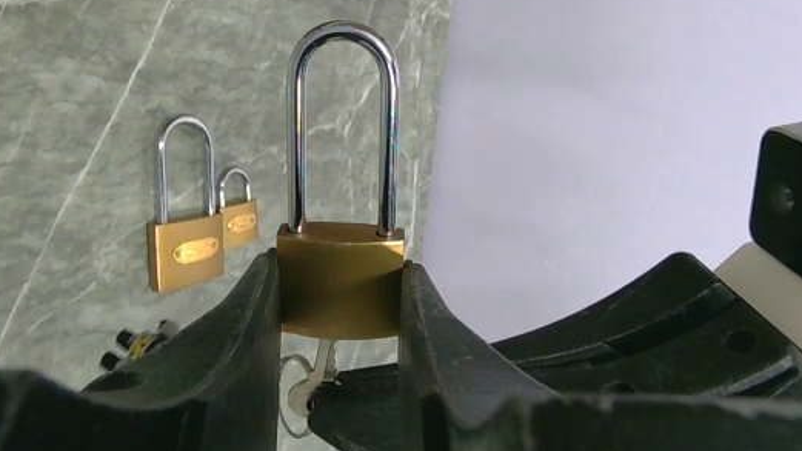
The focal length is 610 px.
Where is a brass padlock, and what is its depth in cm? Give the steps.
Position in the image: (339, 268)
Edges: (340, 22), (340, 337)
Size in the image = 337 - 22 = 315 px
True size ≈ 7.0 cm
Distance = focal length · true size / size in the image = 610 · 7.0 / 315 = 13.6 cm
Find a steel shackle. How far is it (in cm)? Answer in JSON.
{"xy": [336, 30], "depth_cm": 12.2}
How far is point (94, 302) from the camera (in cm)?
36.4
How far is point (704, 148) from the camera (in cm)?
61.0
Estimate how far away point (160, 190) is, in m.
0.394
